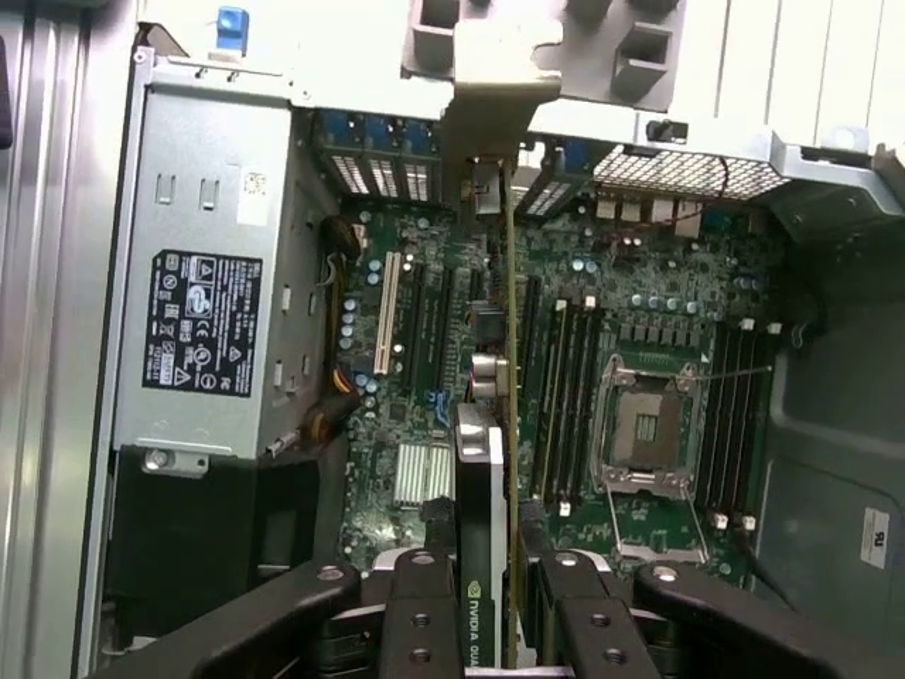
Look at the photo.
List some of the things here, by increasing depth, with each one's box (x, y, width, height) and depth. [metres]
blue plastic clip: [216, 6, 34, 51], 0.256 m
black ram slot: [403, 263, 24, 127], 0.399 m
black ram slot: [532, 300, 36, 202], 0.401 m
black ram slot: [431, 267, 24, 123], 0.402 m
blue plastic clip: [434, 392, 16, 37], 0.402 m
black ram slot: [518, 276, 24, 113], 0.403 m
black ram slot: [468, 269, 17, 32], 0.403 m
silver heatsink: [393, 444, 58, 64], 0.405 m
black ram slot: [550, 308, 40, 194], 0.405 m
black ram slot: [543, 306, 34, 198], 0.405 m
black ram slot: [560, 311, 41, 197], 0.408 m
green motherboard: [338, 198, 447, 388], 0.409 m
black ram slot: [711, 330, 30, 181], 0.410 m
black ram slot: [732, 334, 46, 179], 0.410 m
cpu socket: [592, 354, 109, 145], 0.411 m
black ram slot: [696, 325, 32, 184], 0.413 m
black ram slot: [720, 331, 37, 182], 0.413 m

